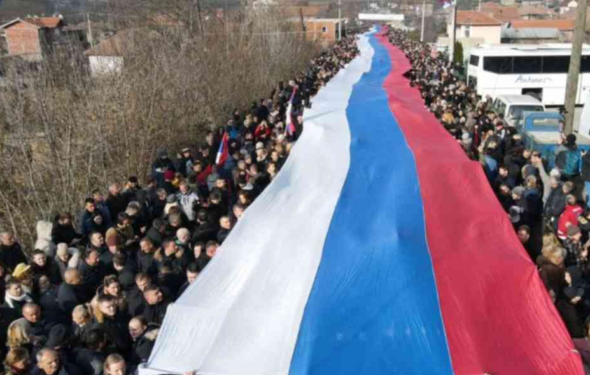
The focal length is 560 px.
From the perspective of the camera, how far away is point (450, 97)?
51.8ft

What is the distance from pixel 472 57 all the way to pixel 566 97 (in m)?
12.7

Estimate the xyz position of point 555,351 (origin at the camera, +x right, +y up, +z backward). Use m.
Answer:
(1.85, -1.17, -3.95)

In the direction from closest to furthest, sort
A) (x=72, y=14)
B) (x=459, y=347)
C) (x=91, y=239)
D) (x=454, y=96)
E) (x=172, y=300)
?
1. (x=459, y=347)
2. (x=172, y=300)
3. (x=91, y=239)
4. (x=454, y=96)
5. (x=72, y=14)

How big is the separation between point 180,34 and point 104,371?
15.8 meters

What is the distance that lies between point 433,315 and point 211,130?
38.3ft

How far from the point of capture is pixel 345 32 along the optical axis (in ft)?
204

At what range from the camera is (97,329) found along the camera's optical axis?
4487 mm

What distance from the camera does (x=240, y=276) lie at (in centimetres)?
509

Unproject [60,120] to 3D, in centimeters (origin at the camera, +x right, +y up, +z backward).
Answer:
(-434, 125, -1031)

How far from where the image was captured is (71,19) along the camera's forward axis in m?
32.7

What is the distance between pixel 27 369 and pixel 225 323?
1.48 m

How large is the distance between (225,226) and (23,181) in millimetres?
4386

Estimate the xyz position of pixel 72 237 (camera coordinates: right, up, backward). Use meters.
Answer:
(-2.80, -0.63, -6.98)

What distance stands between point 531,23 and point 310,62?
127ft

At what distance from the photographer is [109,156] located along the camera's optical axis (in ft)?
35.3

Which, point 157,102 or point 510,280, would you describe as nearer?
point 510,280

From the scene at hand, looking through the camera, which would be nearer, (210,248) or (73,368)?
(73,368)

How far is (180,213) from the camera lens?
693 cm

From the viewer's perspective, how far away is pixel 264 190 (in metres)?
7.27

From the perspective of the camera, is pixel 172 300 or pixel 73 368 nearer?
pixel 73 368

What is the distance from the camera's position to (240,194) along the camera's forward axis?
7.27 m

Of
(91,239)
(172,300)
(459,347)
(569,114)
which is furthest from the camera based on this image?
(569,114)
